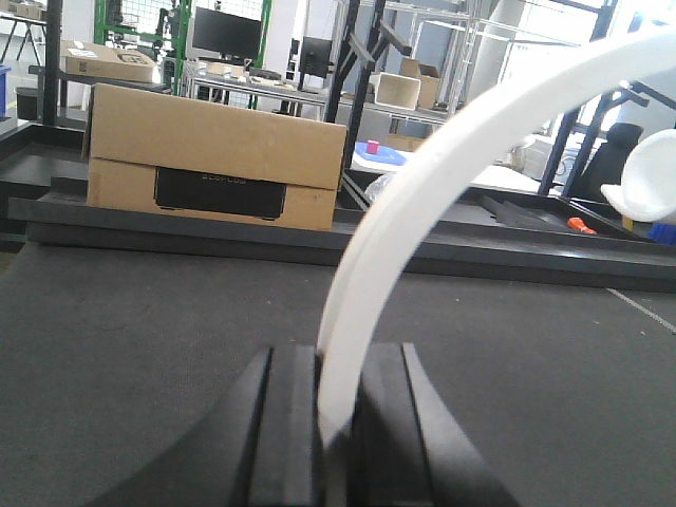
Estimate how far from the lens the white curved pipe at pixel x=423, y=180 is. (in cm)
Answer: I'd say 9.0 cm.
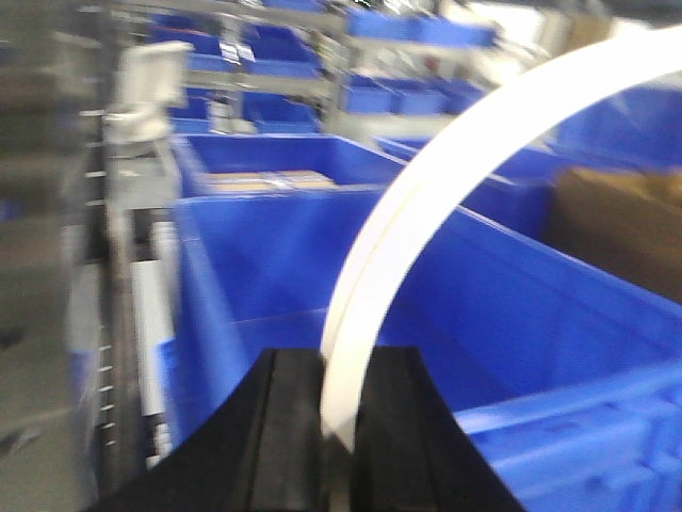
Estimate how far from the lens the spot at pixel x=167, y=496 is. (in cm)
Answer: I'd say 7.0 cm.
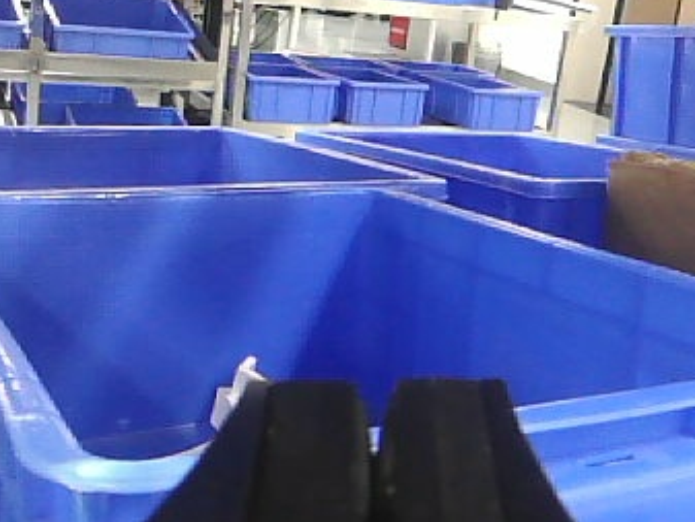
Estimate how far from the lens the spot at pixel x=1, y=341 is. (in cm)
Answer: I'd say 35.2 cm.
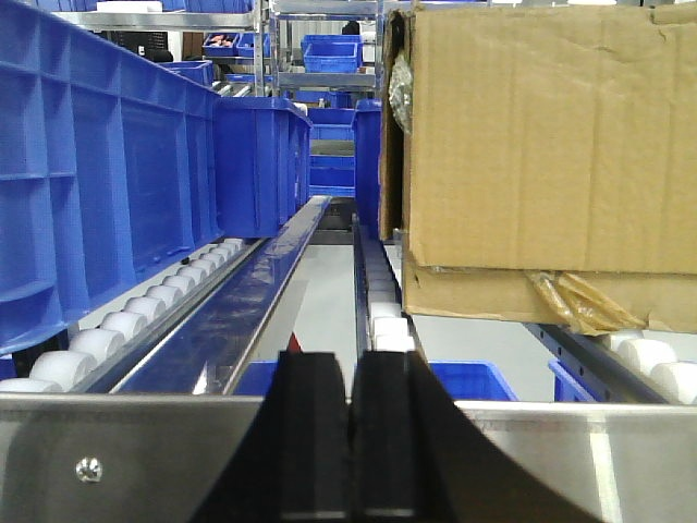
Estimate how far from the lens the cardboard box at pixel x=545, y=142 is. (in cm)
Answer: I'd say 32.1 cm.
